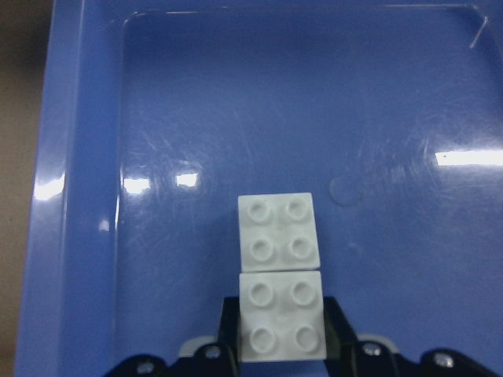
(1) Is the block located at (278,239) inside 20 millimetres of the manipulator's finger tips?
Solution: no
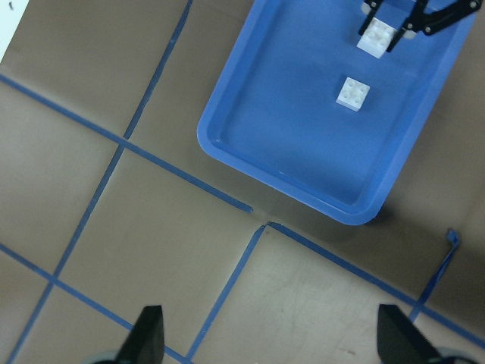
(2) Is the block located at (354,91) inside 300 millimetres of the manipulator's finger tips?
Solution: no
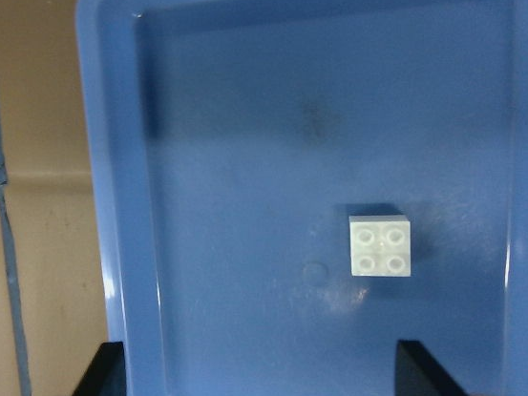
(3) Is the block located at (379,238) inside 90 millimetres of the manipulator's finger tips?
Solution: no
